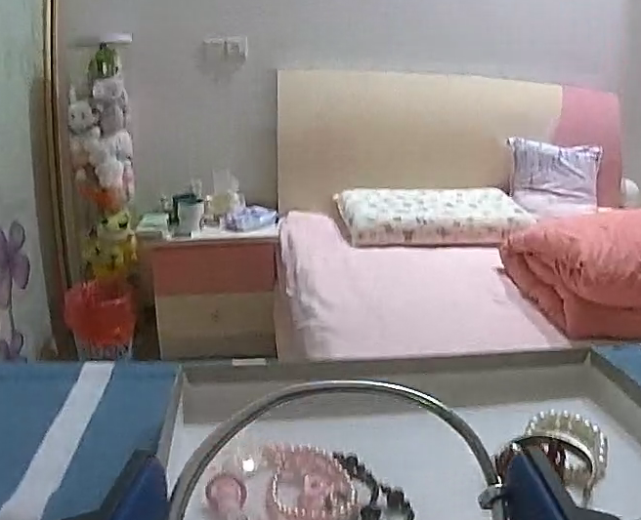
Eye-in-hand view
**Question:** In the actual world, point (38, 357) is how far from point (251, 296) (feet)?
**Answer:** 2.7 ft

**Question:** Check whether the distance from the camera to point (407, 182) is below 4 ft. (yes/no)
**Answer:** No

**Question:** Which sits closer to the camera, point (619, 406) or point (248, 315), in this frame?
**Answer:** Point (619, 406)

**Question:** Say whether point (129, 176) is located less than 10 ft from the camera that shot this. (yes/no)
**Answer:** Yes

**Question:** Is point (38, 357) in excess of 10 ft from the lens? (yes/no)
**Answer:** No

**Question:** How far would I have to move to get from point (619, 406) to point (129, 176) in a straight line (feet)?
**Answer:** 6.6 ft

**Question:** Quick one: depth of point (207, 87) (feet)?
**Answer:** 7.3 ft

